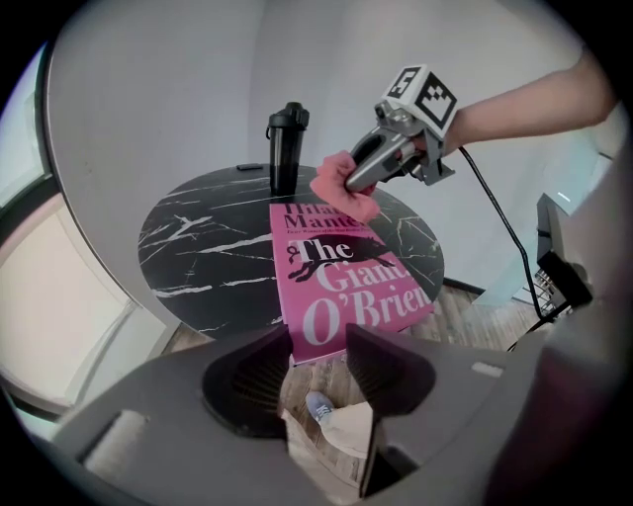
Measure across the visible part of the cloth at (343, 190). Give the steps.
Physical size ≈ 11.1 cm
Edge pixels: (323, 162), (366, 223)
Apparent size = √((366 - 323)² + (223 - 162)²) = 75 px
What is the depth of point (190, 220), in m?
0.235
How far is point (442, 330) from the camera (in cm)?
83.5
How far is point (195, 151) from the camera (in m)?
0.653
